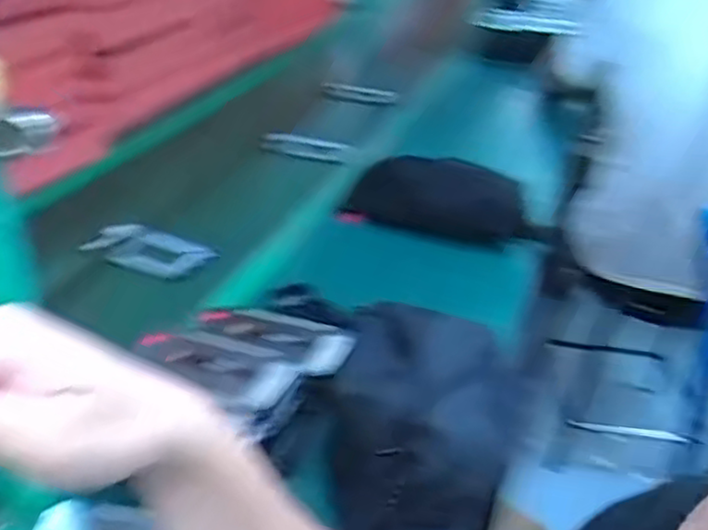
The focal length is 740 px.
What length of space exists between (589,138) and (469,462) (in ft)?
4.746

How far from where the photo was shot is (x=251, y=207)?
1.323 metres

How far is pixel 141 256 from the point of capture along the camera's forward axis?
0.977 metres

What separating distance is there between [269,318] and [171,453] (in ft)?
1.507

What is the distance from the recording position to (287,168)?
52.52 inches

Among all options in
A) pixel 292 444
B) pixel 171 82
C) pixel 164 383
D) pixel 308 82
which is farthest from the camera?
pixel 171 82

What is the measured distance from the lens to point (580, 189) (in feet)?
5.026

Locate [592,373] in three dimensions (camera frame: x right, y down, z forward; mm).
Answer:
(660, 300, 2042)

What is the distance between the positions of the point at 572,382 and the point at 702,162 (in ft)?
2.751

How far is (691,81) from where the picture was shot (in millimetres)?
1454

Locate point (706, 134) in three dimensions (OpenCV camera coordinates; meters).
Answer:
(0.691, -0.256, 1.449)

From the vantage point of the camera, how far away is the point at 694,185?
4.582 feet

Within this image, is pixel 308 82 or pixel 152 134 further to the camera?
pixel 308 82

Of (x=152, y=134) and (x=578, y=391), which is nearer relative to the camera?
(x=152, y=134)

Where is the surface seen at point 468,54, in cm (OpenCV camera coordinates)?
(27.6, -50.9, 179.1)

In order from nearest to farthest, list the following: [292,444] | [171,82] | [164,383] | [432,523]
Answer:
1. [164,383]
2. [432,523]
3. [292,444]
4. [171,82]

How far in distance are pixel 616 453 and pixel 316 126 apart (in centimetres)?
101.0

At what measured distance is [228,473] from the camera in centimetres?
34.7

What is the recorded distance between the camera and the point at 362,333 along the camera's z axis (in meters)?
0.745

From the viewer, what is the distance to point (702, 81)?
1452 millimetres

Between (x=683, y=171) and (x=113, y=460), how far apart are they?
1358 mm

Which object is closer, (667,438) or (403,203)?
(403,203)

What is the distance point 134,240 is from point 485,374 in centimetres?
55.4
